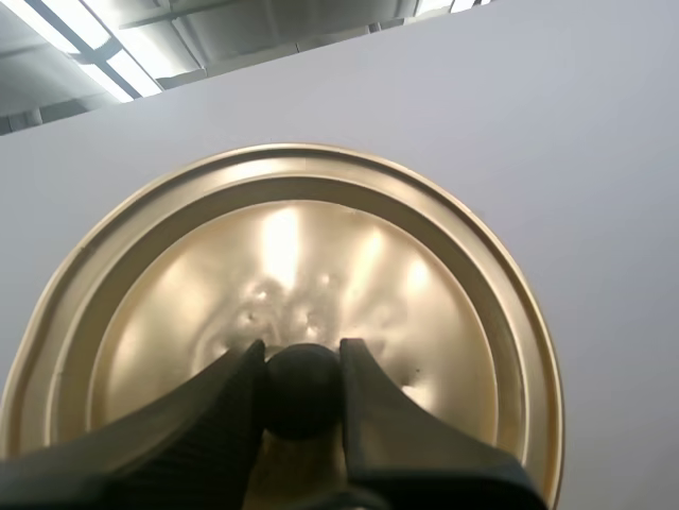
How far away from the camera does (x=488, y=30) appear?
1.037 feet

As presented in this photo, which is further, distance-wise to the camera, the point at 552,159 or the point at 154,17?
the point at 154,17

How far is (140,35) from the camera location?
261.8 centimetres

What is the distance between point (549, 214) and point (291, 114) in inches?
7.50

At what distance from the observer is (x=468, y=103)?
30.3cm

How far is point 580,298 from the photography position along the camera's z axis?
256 millimetres

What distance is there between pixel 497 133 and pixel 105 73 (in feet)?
8.909

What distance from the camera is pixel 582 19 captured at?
1.037 feet

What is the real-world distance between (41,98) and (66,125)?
325.8 cm

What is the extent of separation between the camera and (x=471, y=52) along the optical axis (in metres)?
0.313

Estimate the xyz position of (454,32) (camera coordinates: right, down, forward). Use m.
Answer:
(0.083, -0.171, 0.316)

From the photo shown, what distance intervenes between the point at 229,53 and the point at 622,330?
337.7 cm

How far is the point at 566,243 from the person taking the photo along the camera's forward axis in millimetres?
270

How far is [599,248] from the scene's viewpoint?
0.268m

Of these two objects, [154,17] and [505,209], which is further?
[154,17]

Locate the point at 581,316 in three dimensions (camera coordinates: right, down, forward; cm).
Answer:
(14.4, 3.8, 25.2)

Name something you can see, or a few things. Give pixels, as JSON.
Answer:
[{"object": "round black knob", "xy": [302, 392]}]
